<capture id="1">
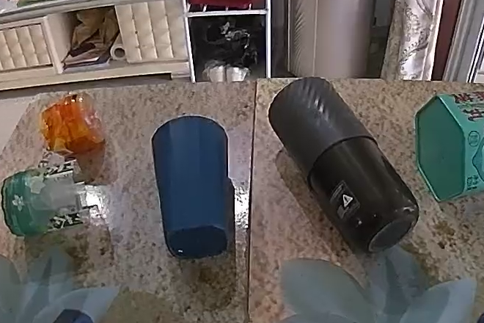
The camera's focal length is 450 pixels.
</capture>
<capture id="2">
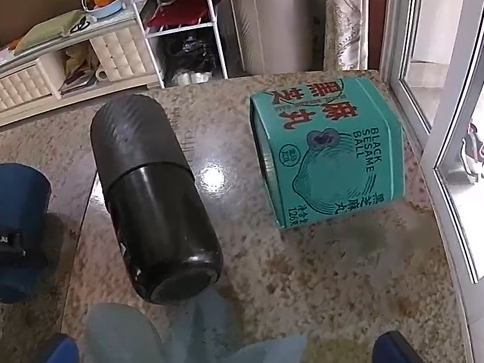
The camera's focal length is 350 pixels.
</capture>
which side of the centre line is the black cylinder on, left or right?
Left
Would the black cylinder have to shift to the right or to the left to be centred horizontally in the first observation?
Left
